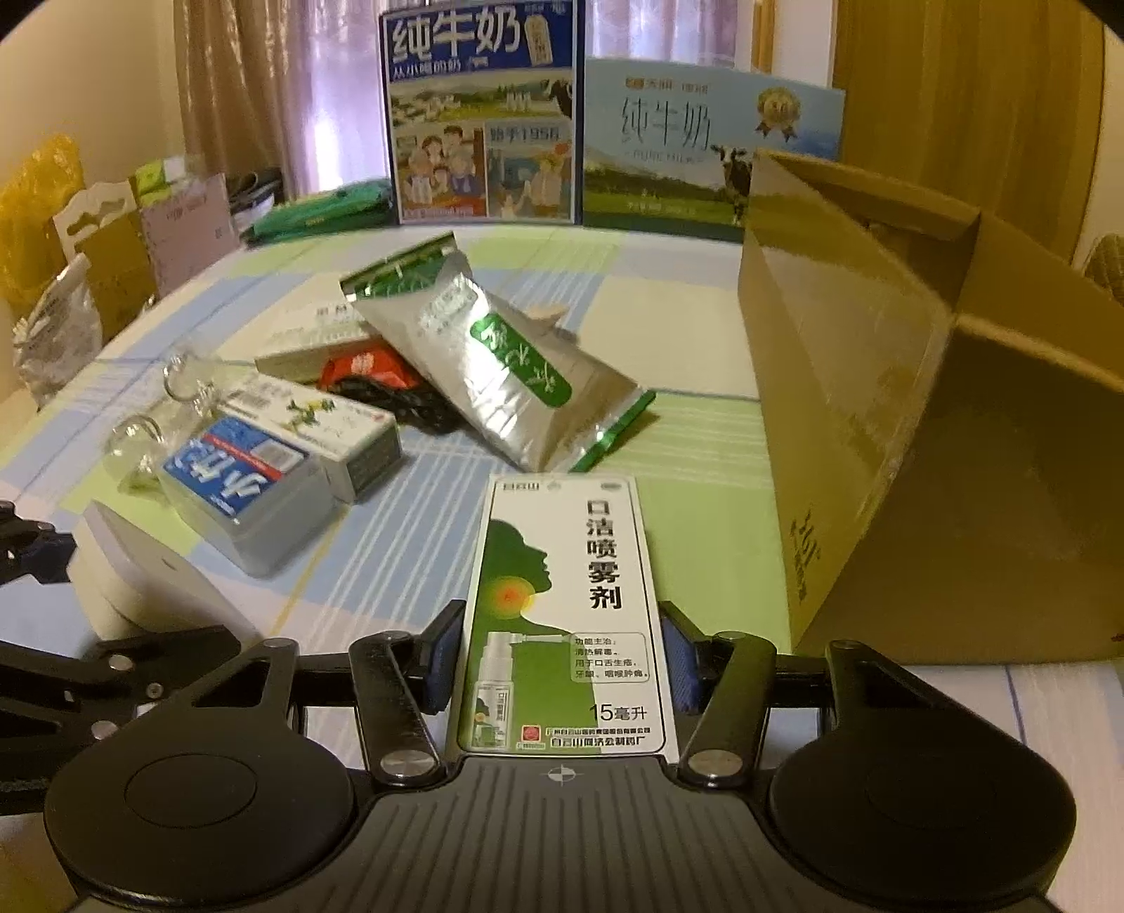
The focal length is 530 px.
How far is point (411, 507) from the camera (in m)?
0.224
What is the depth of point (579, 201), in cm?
50.4
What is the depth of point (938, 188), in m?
0.489
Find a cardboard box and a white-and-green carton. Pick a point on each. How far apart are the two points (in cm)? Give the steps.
Cardboard box: at (942, 372), depth ≈ 8.7 cm
White-and-green carton: at (560, 670), depth ≈ 11.4 cm
Offset across the image ≈ 10.3 cm
Depth offset = 11.4 - 8.7 = 2.7 cm
Distance = sqrt(offset across the image^2 + depth offset^2) = sqrt(10.3^2 + 2.7^2) = 10.6 cm
